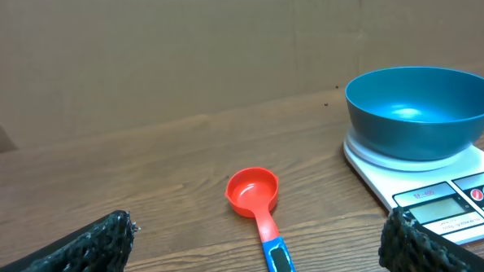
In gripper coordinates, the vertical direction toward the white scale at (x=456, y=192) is down.
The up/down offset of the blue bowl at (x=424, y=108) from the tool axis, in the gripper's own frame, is 6.5 cm down.
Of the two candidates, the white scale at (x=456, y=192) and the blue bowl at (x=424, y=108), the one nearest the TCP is the white scale.
